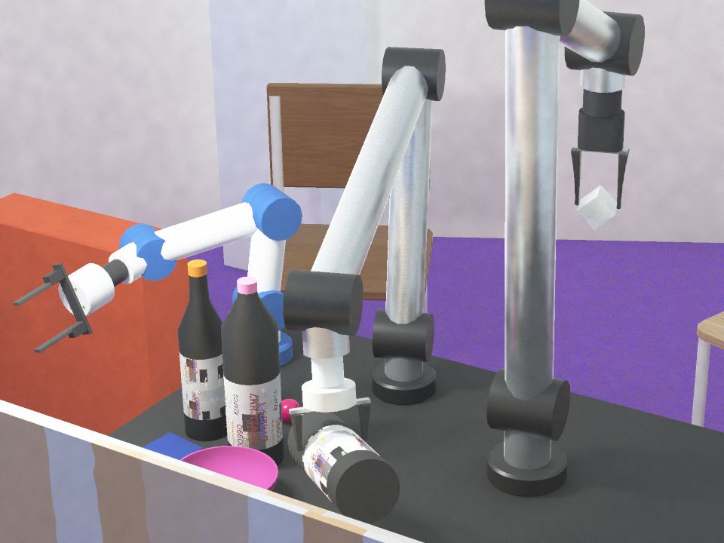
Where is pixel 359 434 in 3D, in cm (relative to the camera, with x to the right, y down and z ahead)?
(-0.4, 26.7, 245.8)

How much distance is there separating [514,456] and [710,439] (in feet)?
1.180

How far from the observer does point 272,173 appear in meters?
3.942

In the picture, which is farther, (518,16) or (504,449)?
(504,449)

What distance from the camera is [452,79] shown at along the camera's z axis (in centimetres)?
487.5

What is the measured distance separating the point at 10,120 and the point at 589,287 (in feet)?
6.643

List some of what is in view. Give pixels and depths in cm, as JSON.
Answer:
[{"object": "bottle", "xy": [252, 374], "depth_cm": 228.4}]

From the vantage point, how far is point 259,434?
2327mm

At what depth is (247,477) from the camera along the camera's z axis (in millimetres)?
2314

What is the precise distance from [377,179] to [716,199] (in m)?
2.991

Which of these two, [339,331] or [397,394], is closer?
[339,331]

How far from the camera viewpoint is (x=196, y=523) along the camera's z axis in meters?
1.617

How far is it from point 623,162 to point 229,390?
728 mm

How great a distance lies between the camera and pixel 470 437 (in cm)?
244.3

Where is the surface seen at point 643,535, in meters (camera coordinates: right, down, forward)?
(0.410, 0.384, 2.177)

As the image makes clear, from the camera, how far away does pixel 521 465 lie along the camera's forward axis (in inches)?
89.83

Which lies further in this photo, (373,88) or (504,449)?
(373,88)

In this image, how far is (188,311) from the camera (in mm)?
2375
